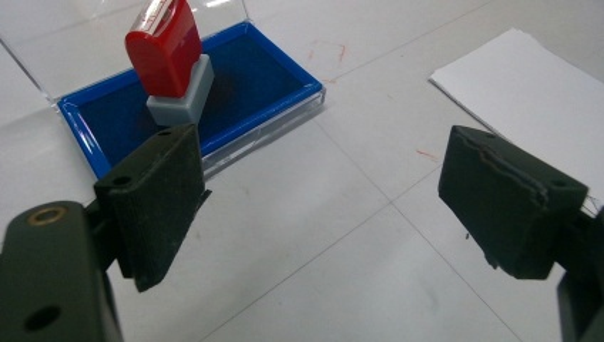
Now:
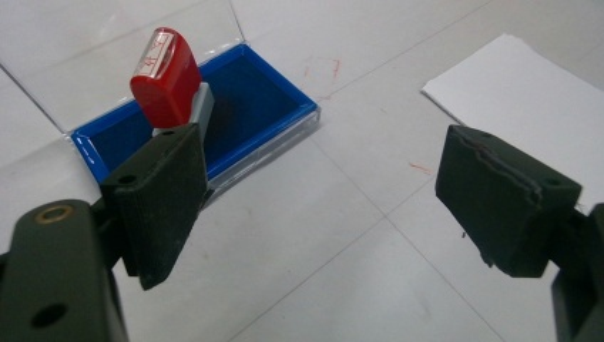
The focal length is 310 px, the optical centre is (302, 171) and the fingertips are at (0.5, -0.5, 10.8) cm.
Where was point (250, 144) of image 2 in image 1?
[249, 121]
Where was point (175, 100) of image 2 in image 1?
[174, 65]
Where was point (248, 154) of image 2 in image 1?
[247, 131]
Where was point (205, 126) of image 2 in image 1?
[204, 100]
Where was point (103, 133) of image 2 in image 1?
[93, 102]
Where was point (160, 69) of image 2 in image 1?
[159, 27]
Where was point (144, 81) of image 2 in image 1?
[141, 38]
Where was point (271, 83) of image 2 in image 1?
[275, 61]
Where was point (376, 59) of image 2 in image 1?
[383, 46]
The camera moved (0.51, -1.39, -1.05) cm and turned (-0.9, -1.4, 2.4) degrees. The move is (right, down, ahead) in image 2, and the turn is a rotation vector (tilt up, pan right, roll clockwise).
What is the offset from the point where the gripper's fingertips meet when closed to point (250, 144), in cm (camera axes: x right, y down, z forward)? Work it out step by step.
In image 1: (249, 121)
Lens distortion: small
With the camera's turn undone = (249, 121) rotated by (0.9, 1.4, -2.4) degrees = (254, 118)
Parallax in y = 118 − 144 = -26 px
Pixels from centre = 118 − 171 = -53 px
Depth = (focal length × move down − pixels from centre × move ahead) ÷ parallax = (310 × (-1.39) − (-53) × (-1.05)) ÷ (-26) = (-430.9 − 55.65) ÷ (-26) = -486.55 ÷ (-26) = 18.7 cm
Right of the camera = (x − centre x) × depth ÷ focal length = (250 − 302) × 18.7 ÷ 310 = -3.1 cm
Down from the camera = (y − centre y) × depth ÷ focal length = (144 − 171) × 18.7 ÷ 310 = -1.6 cm
Offset = (right, down, depth) − fingertips = (-3.1, -1.6, 18.7) − (0.5, -0.5, 10.8) = (-3.6, -1.1, 7.9) cm
If I closed now, would that point be between the fingertips? no
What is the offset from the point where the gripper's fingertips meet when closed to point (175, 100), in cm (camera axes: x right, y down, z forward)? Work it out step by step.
In image 1: (174, 65)
Lens distortion: small
With the camera's turn undone = (174, 65) rotated by (0.9, 1.4, -2.4) degrees = (178, 66)
Parallax in y = 66 − 100 = -34 px
Pixels from centre = 66 − 171 = -105 px
Depth = (focal length × move down − pixels from centre × move ahead) ÷ parallax = (310 × (-1.39) − (-105) × (-1.05)) ÷ (-34) = (-430.9 − 110.25) ÷ (-34) = -541.15 ÷ (-34) = 15.9 cm
Right of the camera = (x − centre x) × depth ÷ focal length = (175 − 302) × 15.9 ÷ 310 = -6.5 cm
Down from the camera = (y − centre y) × depth ÷ focal length = (100 − 171) × 15.9 ÷ 310 = -3.6 cm
Offset = (right, down, depth) − fingertips = (-6.5, -3.6, 15.9) − (0.5, -0.5, 10.8) = (-7.0, -3.1, 5.1) cm
If I closed now, would that point be between the fingertips? no
